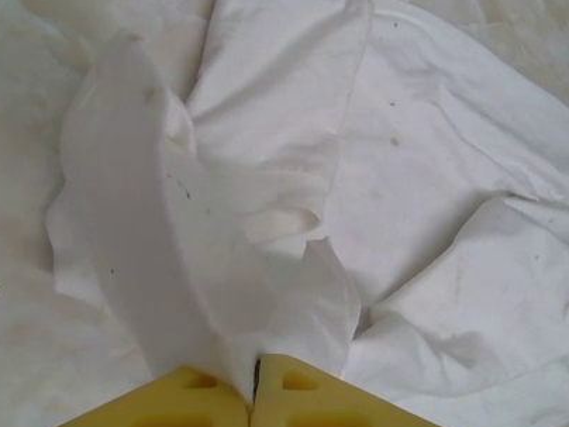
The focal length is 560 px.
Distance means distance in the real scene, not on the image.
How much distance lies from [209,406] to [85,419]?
0.02 meters

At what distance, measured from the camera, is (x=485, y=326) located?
15.31 inches

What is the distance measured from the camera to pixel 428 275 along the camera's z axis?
0.36 metres

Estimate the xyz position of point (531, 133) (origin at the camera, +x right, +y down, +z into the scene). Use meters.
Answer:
(0.198, -0.065, 0.454)

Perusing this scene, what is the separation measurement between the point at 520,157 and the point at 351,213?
0.17 meters

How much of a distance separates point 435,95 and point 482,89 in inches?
2.12

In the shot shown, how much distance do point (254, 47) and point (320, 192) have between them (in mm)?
93

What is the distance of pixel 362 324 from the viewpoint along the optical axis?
1.124 feet

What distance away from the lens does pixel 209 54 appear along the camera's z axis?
0.31m

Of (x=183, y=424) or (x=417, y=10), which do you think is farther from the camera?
(x=417, y=10)

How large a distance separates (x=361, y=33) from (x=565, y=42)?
0.25m

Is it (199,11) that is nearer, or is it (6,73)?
(6,73)

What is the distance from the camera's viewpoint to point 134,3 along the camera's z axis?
0.946ft

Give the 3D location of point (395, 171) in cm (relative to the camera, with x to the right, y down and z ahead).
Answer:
(7.2, -2.8, 37.0)

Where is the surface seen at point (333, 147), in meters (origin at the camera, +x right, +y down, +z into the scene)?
(0.030, -0.041, 0.343)

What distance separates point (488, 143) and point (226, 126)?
8.65 inches

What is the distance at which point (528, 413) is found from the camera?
0.41 meters

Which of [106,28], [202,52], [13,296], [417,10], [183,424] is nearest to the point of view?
[183,424]

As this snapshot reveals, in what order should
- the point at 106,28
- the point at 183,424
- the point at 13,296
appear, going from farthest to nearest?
1. the point at 106,28
2. the point at 13,296
3. the point at 183,424

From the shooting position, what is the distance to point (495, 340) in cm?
39.0

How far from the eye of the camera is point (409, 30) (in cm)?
39.2

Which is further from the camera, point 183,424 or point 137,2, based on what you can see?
point 137,2

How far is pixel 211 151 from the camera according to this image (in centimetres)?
29.9
